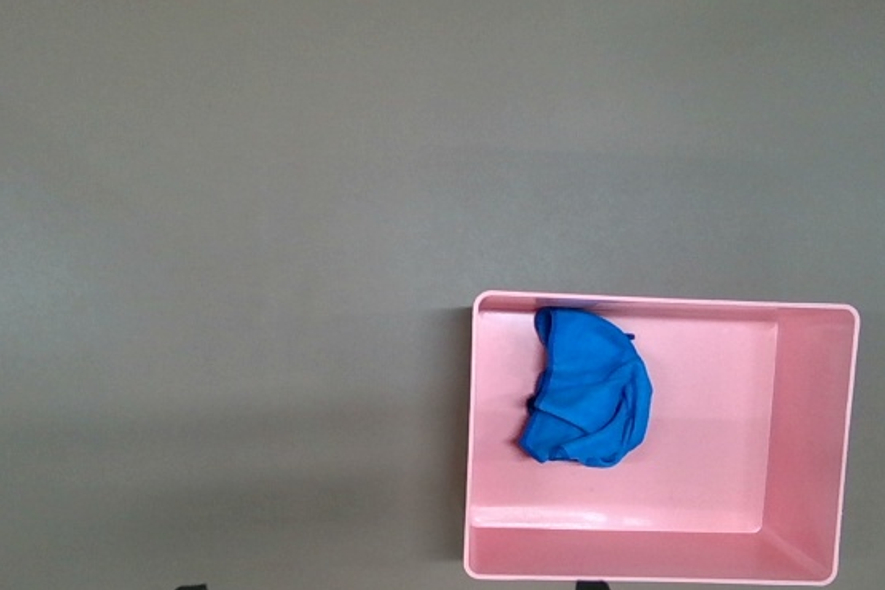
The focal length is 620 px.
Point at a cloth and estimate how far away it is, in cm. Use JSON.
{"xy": [590, 386], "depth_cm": 57.4}
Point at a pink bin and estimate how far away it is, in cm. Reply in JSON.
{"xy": [654, 554], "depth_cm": 57.6}
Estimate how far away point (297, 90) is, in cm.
58.1
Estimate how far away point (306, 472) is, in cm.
61.4
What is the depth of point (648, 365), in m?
0.611
